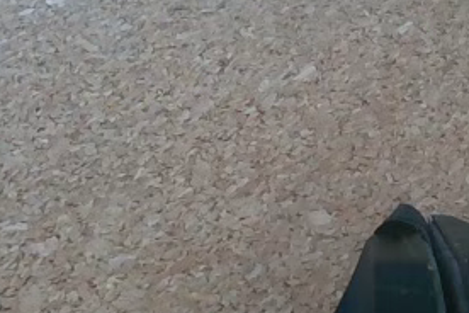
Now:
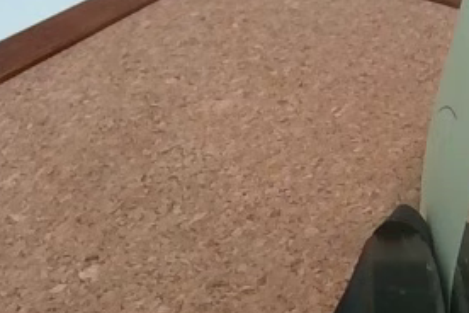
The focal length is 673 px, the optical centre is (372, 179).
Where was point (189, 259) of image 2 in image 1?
out of view
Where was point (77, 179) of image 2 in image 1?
out of view
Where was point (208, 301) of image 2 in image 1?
[168, 20]
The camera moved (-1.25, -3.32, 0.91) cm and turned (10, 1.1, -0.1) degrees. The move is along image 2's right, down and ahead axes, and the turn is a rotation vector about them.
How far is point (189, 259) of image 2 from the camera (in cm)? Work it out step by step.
Same point in image 1: out of view, so can't triangulate
Depth by eye ≈ 14.3 cm
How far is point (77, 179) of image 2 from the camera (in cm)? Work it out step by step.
Same point in image 1: out of view, so can't triangulate
Depth by eye ≈ 16.2 cm
